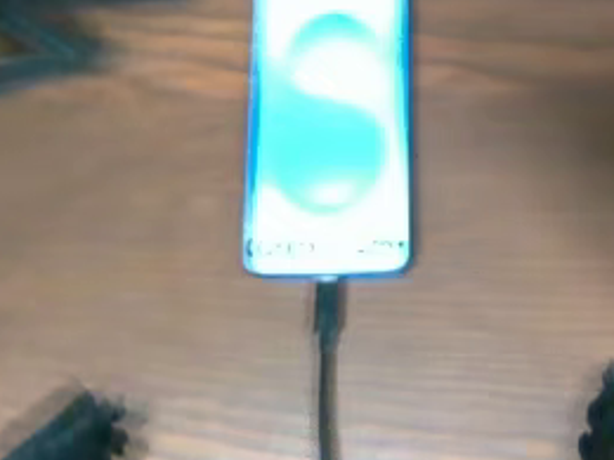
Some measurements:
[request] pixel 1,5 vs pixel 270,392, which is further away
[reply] Pixel 270,392.
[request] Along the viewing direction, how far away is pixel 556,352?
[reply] 32.1 centimetres.
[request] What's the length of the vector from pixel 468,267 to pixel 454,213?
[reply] 2.5 centimetres.
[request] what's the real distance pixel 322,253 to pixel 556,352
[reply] 10.7 centimetres.
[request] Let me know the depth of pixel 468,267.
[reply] 33.7 centimetres.
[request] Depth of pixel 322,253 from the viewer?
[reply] 34.1 centimetres.
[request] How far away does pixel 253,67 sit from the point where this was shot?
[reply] 37.6 centimetres.
